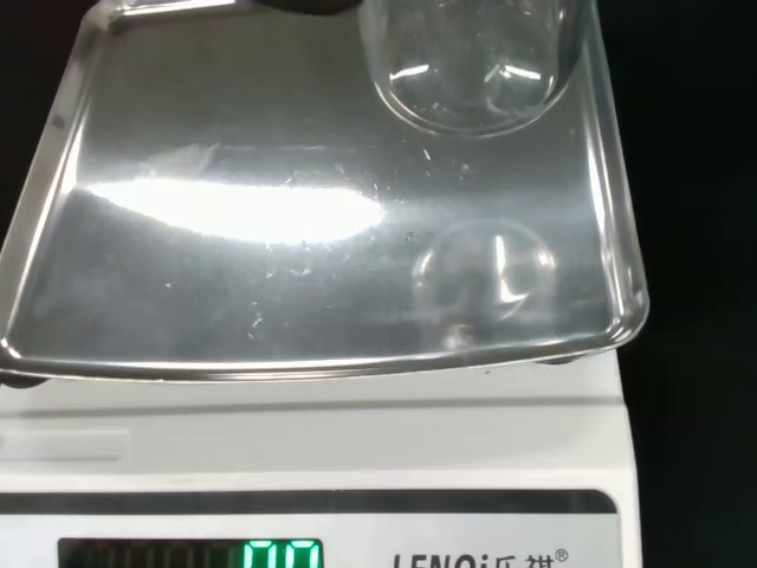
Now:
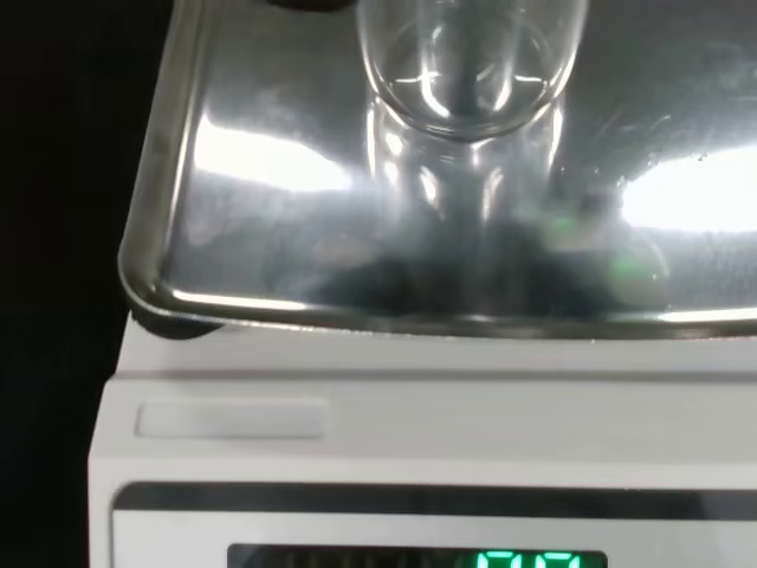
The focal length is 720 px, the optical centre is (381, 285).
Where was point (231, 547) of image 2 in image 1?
[59, 540]
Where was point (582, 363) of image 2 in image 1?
[327, 395]
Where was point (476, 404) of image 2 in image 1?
[244, 429]
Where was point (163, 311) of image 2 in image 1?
[2, 369]
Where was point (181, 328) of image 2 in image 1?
[20, 380]
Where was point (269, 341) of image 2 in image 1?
[99, 386]
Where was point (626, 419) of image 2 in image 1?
[352, 436]
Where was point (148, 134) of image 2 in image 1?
[8, 233]
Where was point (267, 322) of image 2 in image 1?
[74, 374]
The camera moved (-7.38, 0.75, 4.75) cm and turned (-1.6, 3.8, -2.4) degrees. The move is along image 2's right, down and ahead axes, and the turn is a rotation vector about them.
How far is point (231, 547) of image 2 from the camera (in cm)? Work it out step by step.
In image 1: (59, 540)
Lens distortion: small
Without the rotation = (59, 540) rotated by (1.6, -3.8, 2.4) degrees = (-7, 511)
Shift in x = -7 - 231 = -238 px
Pixels from centre = -7 - 381 = -388 px
Depth = (focal length × move right - pixels from centre × move ahead) / shift = (720 × (-7.38) - (-388) × 4.75) / (-238) = (-5313.6 - (-1843)) / (-238) = -3470.6 / (-238) = 14.6 cm
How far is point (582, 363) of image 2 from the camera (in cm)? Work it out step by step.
In image 1: (327, 395)
Lens distortion: small
Without the rotation = (327, 395) rotated by (1.6, -3.8, 2.4) degrees = (275, 372)
Shift in x = 275 - 582 = -307 px
Pixels from centre = 275 - 381 = -106 px
Depth = (focal length × move right - pixels from centre × move ahead) / shift = (720 × (-7.38) - (-106) × 4.75) / (-307) = (-5313.6 - (-503.5)) / (-307) = -4810.1 / (-307) = 15.7 cm
